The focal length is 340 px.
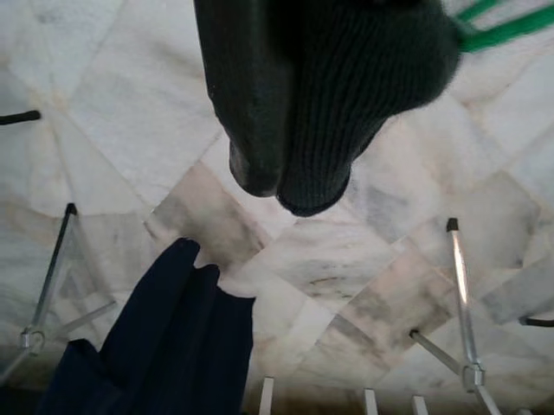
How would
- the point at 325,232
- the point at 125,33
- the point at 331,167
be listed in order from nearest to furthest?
the point at 331,167
the point at 125,33
the point at 325,232

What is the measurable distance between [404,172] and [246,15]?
2.723 feet

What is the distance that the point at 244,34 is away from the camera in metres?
0.068

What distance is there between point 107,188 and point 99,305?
520 millimetres

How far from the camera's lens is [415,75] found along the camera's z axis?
6.5cm

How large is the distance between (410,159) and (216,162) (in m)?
0.471

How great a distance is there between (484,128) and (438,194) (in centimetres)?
18.0

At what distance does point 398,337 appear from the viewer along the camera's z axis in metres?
1.147

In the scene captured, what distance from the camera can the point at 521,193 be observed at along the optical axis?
0.816 meters

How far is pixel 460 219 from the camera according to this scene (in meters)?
0.872

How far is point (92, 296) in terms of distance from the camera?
120.3cm

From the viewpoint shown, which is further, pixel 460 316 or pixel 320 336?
pixel 320 336

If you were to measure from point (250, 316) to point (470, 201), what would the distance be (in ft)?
2.231

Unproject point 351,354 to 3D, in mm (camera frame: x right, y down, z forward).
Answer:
(271, 502, 1226)

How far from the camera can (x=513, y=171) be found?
0.794 metres

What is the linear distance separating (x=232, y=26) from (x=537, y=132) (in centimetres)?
90.4

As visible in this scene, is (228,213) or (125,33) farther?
(228,213)

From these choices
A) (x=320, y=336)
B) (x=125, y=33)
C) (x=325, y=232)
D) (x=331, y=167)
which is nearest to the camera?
(x=331, y=167)

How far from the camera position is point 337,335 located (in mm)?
1174

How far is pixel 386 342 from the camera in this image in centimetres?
116.8

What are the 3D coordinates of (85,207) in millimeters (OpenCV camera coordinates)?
(-547, -21, 985)

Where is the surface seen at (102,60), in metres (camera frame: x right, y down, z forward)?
(-0.395, -0.350, 0.780)
